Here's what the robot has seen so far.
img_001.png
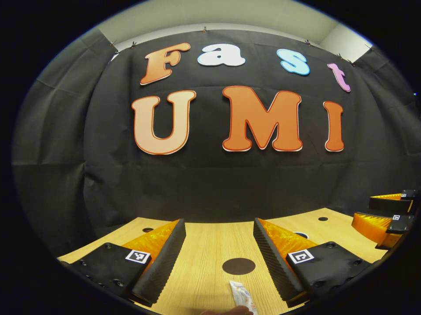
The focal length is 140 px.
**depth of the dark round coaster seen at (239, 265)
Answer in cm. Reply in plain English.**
Along the camera's viewing axis, the dark round coaster seen at (239, 265) is 26.1 cm out.

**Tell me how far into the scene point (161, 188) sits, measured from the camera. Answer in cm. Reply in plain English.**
The picture puts point (161, 188) at a depth of 59.6 cm.

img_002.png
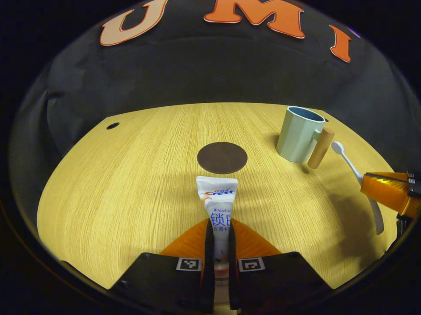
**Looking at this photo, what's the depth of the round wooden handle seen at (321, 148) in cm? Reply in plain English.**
From where the picture was taken, the round wooden handle seen at (321, 148) is about 15.3 cm away.

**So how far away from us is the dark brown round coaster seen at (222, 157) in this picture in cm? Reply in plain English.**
Relative to the camera, the dark brown round coaster seen at (222, 157) sits at a depth of 23.7 cm.

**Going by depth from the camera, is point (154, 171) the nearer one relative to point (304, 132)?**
No

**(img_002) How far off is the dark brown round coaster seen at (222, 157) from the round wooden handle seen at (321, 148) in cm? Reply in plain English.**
The dark brown round coaster seen at (222, 157) lies at a distance from the round wooden handle seen at (321, 148) of about 16.2 cm.

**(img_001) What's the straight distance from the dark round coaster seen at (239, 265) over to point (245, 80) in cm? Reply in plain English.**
Going straight from the dark round coaster seen at (239, 265) to point (245, 80) covers 81.0 cm.

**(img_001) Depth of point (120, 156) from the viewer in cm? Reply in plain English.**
Looking through the camera, point (120, 156) is about 58.8 cm away.

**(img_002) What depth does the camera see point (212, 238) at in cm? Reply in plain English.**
From the look of it, point (212, 238) is 9.8 cm from the camera.

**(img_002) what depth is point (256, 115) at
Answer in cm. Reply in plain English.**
The camera is separated from point (256, 115) by 39.2 cm.

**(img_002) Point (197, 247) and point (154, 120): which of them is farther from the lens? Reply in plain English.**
Of point (197, 247) and point (154, 120), the more distant from the viewpoint is point (154, 120).

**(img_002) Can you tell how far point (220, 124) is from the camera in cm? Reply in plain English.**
From the look of it, point (220, 124) is 33.7 cm from the camera.

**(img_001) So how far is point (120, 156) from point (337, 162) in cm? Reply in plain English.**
The estimated distance from point (337, 162) to point (120, 156) is 114.8 cm.

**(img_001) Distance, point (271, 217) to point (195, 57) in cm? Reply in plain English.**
Point (271, 217) and point (195, 57) are 100.9 cm apart.

